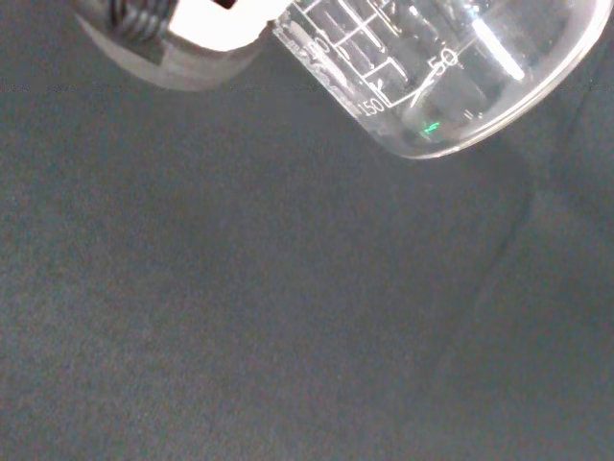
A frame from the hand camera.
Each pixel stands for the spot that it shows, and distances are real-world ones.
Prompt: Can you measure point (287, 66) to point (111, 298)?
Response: 133 millimetres

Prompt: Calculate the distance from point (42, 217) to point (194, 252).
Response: 64 millimetres

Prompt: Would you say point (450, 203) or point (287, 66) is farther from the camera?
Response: Point (450, 203)

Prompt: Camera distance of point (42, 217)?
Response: 241 millimetres

